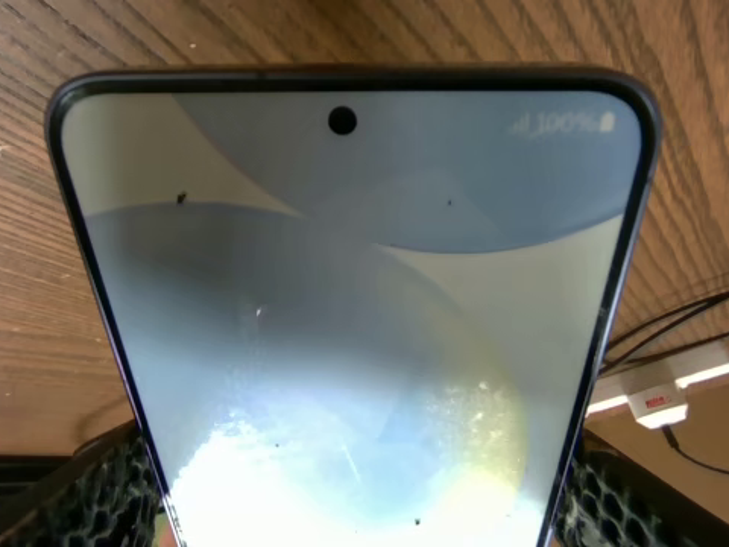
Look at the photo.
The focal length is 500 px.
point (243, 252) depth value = 6.9 cm
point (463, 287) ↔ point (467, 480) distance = 4.0 cm
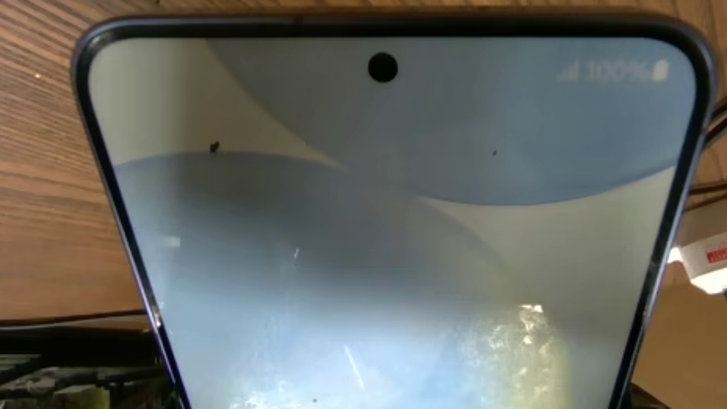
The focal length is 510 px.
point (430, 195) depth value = 6.7 cm
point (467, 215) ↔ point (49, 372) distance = 39.8 cm
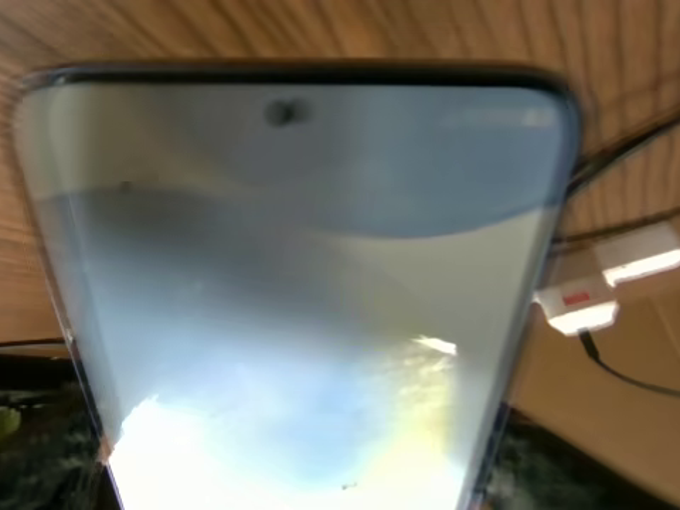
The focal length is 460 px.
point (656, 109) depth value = 21.0 cm
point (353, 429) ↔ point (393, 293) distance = 3.0 cm
